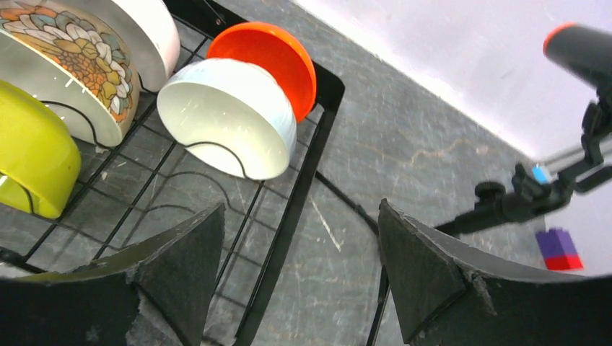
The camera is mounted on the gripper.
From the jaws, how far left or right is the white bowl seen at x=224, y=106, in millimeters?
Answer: 69 millimeters left
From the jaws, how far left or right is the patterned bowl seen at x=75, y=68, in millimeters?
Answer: 140 millimeters left
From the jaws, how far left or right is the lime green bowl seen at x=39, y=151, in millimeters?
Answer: 155 millimeters left
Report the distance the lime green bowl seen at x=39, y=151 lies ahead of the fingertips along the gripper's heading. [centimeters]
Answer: Approx. 4 centimeters
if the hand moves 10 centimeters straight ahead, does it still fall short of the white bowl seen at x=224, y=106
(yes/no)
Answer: Yes
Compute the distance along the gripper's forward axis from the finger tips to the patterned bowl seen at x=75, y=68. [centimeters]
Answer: Approx. 9 centimeters
